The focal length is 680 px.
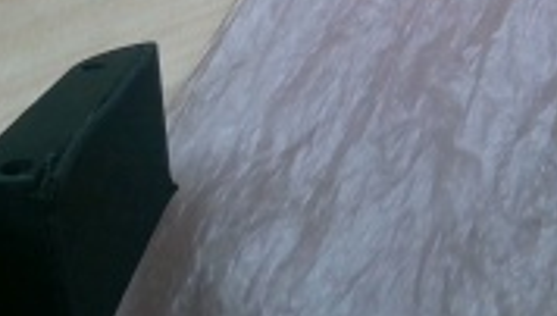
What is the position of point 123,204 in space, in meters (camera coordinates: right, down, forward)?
(-0.018, 0.005, 0.085)

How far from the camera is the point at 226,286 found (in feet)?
0.361

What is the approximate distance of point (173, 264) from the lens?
0.113m

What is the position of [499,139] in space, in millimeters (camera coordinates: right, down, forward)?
(38, -3, 113)

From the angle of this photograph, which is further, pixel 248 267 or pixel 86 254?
pixel 248 267

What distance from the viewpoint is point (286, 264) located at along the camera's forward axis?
0.110 meters

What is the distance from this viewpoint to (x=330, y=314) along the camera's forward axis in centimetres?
10.7

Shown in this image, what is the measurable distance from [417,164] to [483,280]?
21 millimetres

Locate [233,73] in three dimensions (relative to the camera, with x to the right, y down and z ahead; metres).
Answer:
(-0.008, -0.015, 0.123)

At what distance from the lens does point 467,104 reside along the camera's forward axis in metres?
0.116

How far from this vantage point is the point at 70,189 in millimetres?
71

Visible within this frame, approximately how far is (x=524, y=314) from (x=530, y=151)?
0.088 feet

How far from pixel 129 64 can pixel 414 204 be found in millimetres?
51

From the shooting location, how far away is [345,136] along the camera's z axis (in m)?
0.116

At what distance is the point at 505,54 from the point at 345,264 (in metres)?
0.047

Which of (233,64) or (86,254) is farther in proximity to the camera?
(233,64)

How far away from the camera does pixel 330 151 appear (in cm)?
11.6

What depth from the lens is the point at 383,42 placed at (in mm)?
122

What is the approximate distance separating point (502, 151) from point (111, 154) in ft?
0.214
